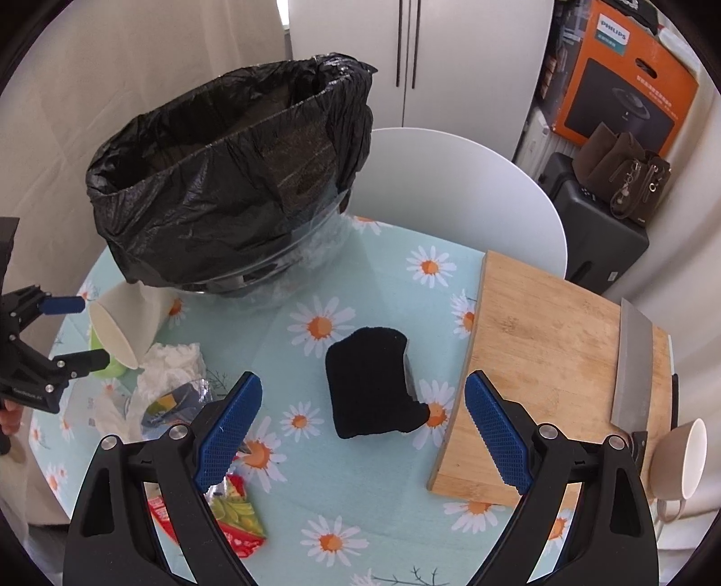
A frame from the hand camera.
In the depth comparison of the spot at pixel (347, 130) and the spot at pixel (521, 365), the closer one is the spot at pixel (347, 130).
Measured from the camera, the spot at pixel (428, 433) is 21.3 centimeters away.
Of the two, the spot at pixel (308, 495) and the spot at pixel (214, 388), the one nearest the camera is the spot at pixel (308, 495).
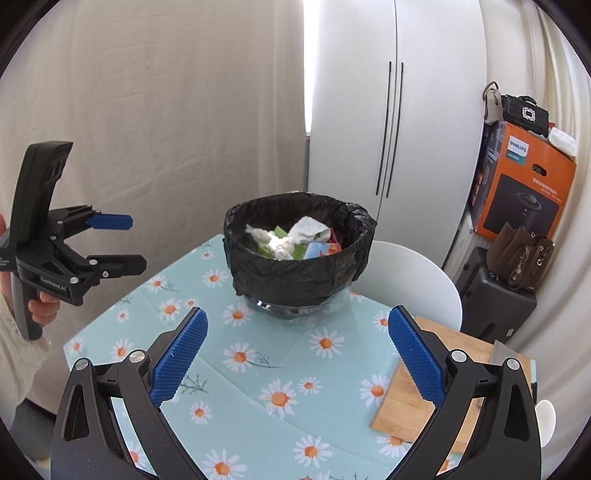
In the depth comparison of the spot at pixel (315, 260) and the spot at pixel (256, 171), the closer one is the spot at pixel (315, 260).
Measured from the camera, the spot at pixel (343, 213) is 42.2 centimeters away.
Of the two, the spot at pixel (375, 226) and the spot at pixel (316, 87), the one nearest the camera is the spot at pixel (375, 226).
